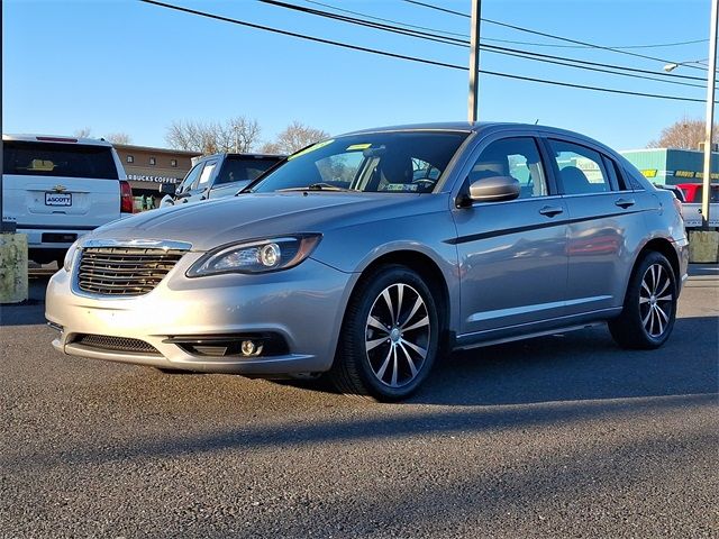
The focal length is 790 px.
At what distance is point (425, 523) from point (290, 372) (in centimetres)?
143

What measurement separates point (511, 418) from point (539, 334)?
134 cm

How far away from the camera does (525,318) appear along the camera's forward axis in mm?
5320

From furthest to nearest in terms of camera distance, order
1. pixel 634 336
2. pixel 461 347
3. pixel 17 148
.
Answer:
pixel 17 148 → pixel 634 336 → pixel 461 347

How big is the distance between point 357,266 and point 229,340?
79cm

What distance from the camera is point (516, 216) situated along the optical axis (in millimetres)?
5270

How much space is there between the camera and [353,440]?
382 cm

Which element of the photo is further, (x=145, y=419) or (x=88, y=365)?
(x=88, y=365)

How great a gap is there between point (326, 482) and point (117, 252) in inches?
74.0

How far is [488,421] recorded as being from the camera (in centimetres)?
422

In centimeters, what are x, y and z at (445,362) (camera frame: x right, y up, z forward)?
(63, -68, 580)

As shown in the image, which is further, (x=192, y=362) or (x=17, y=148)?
(x=17, y=148)

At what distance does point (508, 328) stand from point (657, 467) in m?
1.76

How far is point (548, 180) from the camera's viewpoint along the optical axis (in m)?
5.75

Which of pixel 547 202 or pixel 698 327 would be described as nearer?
pixel 547 202

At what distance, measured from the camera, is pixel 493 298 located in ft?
16.6

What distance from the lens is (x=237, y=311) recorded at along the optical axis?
3959 mm

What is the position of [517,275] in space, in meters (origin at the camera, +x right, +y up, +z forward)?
(1.04, -0.04, 5.20)

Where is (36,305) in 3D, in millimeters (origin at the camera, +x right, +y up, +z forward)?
(-3507, -396, 8570)

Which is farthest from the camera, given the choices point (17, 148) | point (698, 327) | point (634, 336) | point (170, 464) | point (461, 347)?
point (17, 148)

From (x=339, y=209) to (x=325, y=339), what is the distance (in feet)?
2.60

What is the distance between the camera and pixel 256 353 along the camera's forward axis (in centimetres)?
406

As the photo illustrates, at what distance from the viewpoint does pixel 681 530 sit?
2893 millimetres
